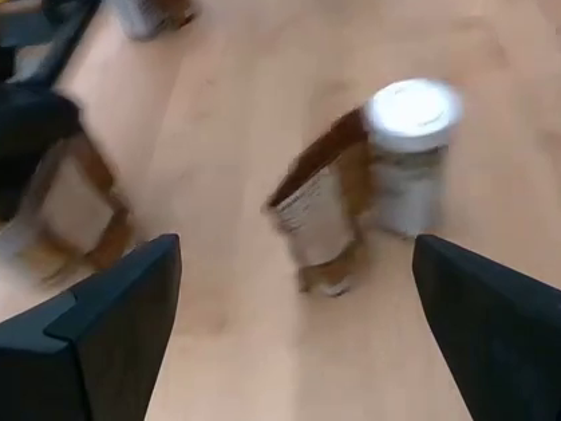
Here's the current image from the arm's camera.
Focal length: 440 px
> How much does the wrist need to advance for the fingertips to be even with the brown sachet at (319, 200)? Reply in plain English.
Along the gripper's pointing direction, the brown sachet at (319, 200) lies ahead of the fingertips by 11.6 centimeters.
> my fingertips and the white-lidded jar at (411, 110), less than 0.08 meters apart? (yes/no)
No
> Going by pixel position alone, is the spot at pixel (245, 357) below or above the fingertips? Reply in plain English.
In the picture, the spot at pixel (245, 357) is below the fingertips.
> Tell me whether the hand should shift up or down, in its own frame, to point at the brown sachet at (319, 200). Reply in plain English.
In gripper coordinates, pointing straight at the brown sachet at (319, 200) requires the gripper to move down.
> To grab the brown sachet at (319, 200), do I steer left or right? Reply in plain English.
The lateral correction needed for the brown sachet at (319, 200) is to the right.
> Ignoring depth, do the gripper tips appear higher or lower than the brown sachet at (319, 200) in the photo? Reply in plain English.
The gripper tips are lower in the photo.
